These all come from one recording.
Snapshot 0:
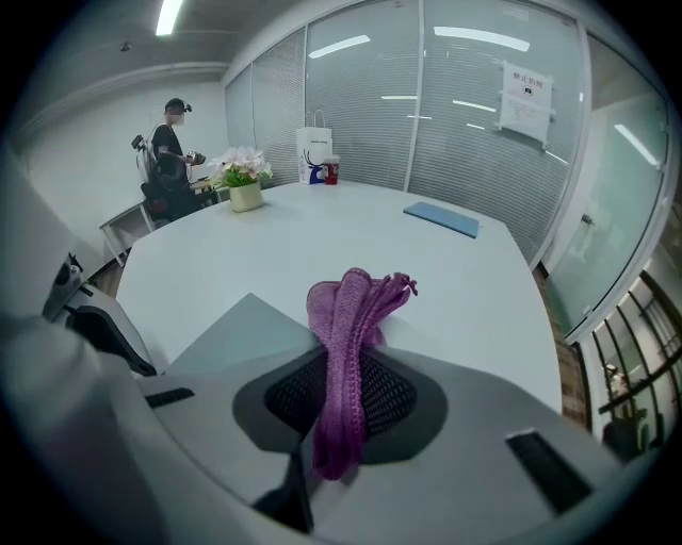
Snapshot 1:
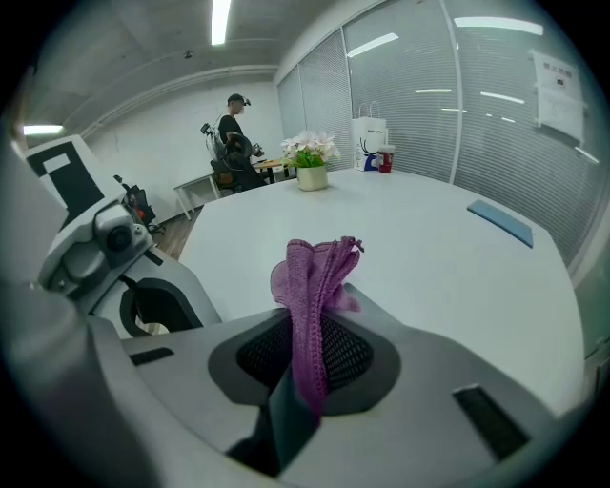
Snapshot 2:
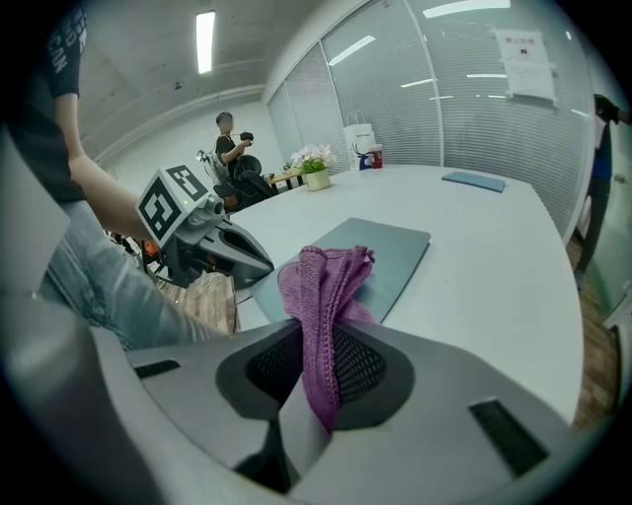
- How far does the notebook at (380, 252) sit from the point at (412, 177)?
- 51.4 centimetres
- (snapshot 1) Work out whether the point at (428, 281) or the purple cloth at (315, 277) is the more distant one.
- That's the point at (428, 281).
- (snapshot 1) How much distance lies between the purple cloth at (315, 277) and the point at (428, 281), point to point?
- Estimated: 14.4 centimetres.
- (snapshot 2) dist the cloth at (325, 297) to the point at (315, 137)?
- Roughly 251.4 centimetres.
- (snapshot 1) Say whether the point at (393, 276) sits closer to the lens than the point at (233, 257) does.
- Yes.
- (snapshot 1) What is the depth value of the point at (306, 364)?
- The camera is 8.4 centimetres from the point at (306, 364).
